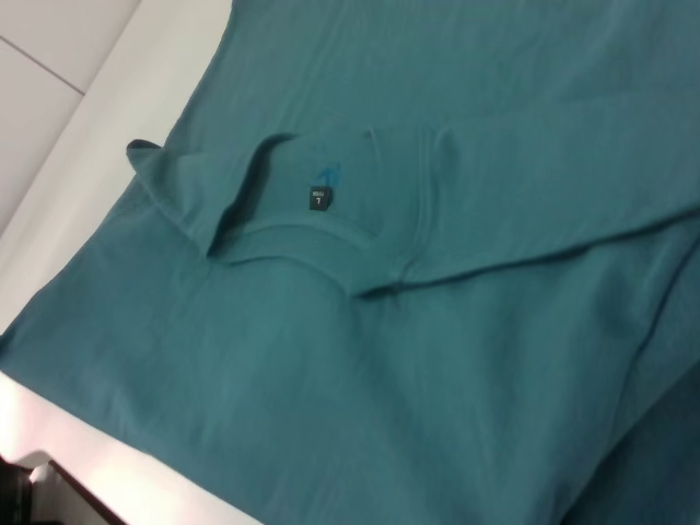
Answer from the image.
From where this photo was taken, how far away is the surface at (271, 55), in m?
0.534m.
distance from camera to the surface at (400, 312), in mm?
296mm.
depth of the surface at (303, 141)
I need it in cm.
42.4cm.
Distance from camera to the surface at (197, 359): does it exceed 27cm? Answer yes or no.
Yes.
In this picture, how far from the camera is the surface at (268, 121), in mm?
481mm.
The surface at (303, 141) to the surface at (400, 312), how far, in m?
0.171m.
